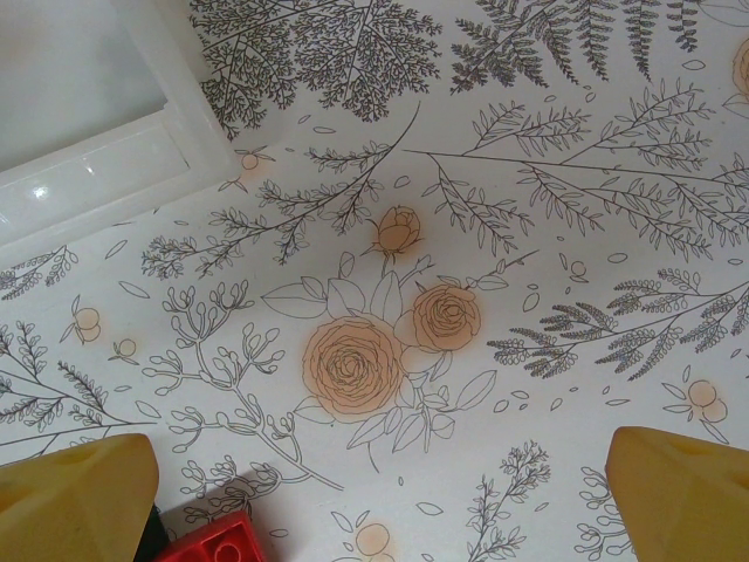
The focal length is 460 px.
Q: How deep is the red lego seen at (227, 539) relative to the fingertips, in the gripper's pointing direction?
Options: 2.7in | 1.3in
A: 1.3in
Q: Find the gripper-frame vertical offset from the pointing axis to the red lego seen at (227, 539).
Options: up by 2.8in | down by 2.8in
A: down by 2.8in
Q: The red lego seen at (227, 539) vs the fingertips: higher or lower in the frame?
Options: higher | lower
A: lower
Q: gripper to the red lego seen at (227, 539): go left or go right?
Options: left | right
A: left
